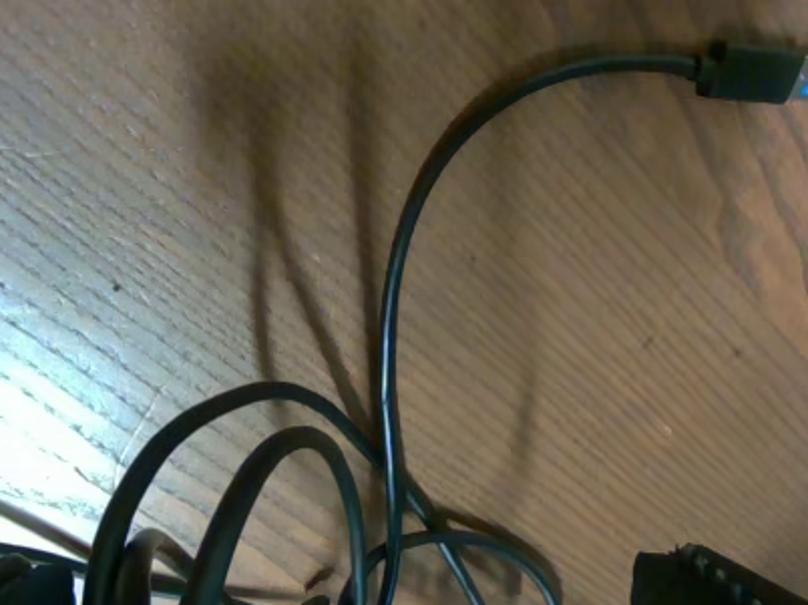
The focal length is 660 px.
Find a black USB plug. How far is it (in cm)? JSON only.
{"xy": [748, 73], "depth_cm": 18.5}
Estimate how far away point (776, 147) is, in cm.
20.1
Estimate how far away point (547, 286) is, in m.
0.20
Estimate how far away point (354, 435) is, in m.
0.20
